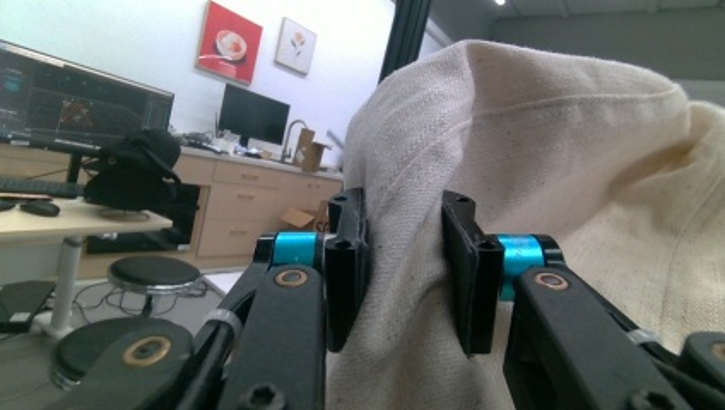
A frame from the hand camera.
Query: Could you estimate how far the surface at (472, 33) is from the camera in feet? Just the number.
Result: 17.6
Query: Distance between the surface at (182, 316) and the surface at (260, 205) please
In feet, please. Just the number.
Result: 3.6
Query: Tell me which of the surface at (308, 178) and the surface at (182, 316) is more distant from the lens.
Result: surface at (308, 178)
